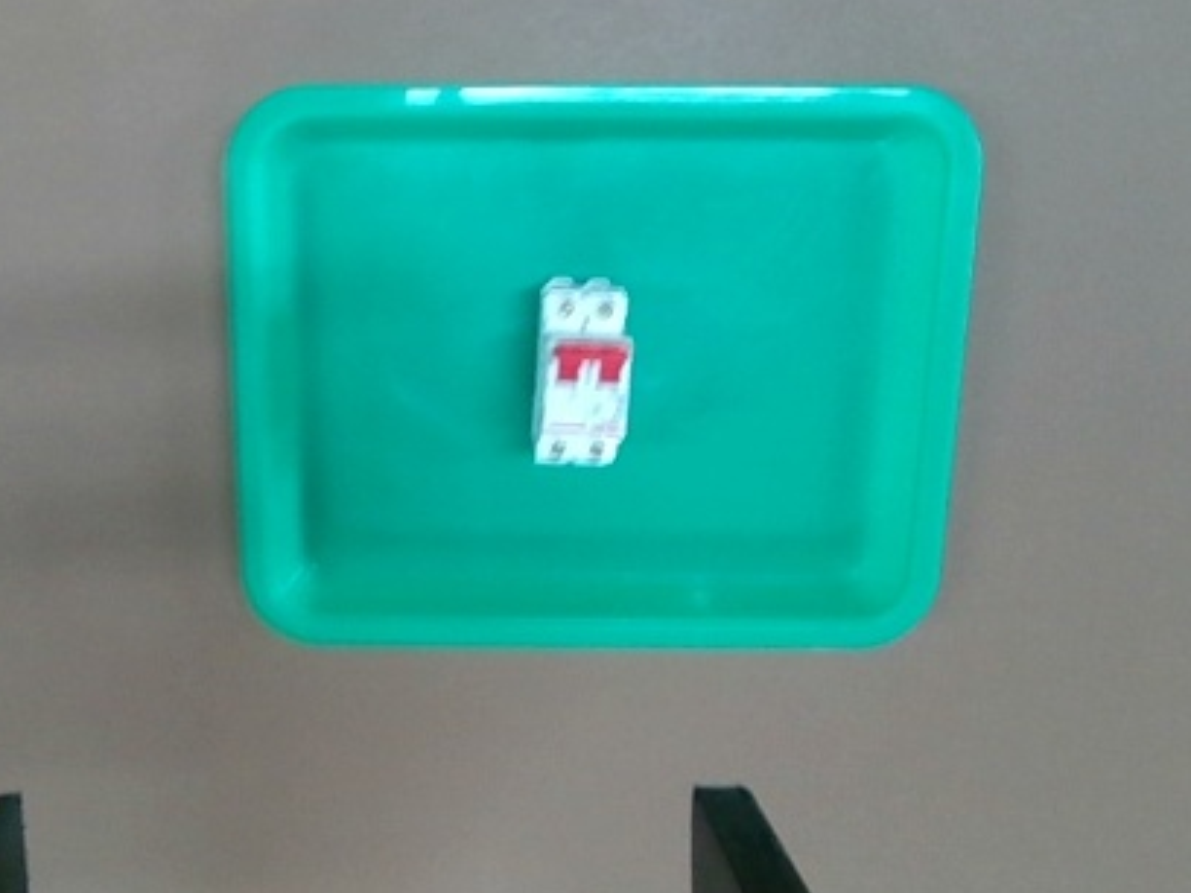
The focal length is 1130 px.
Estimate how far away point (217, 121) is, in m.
0.52
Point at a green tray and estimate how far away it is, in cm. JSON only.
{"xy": [786, 232], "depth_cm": 52.1}
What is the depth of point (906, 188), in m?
0.51
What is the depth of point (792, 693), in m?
0.57
